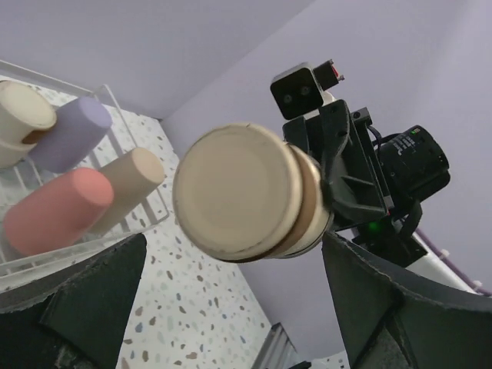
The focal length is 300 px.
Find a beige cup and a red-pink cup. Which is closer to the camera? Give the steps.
Beige cup: at (135, 173), depth ≈ 39.1 cm
Red-pink cup: at (55, 215), depth ≈ 32.0 cm
Depths: 32.0 < 39.1
Answer: red-pink cup
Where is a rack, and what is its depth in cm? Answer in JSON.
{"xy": [21, 180], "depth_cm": 42.7}
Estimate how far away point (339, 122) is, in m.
0.235
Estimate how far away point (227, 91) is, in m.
0.924
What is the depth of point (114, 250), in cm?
11.5
